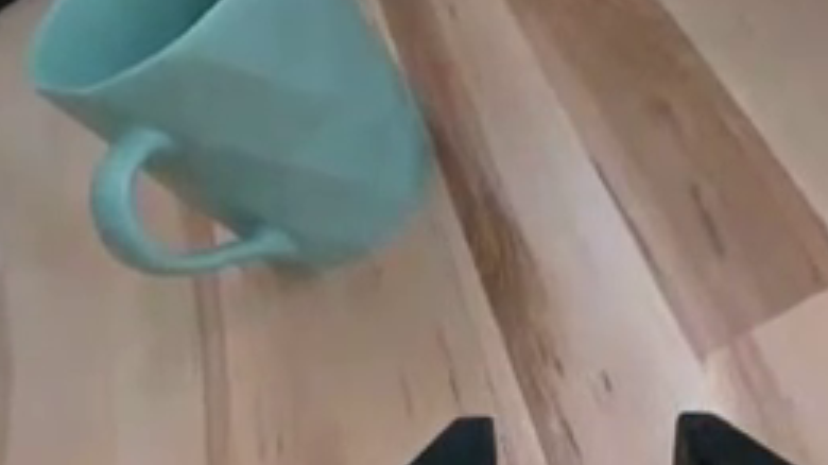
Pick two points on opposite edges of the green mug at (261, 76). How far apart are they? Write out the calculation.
Physical size ~ 8.3 cm
Edge pixels: (106, 154), (368, 23)
Size in pixels = sqrt((368 - 106)**2 + (154 - 23)**2) = 293 px
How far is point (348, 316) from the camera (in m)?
0.319
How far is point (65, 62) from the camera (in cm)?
29.4
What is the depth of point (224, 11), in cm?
26.1
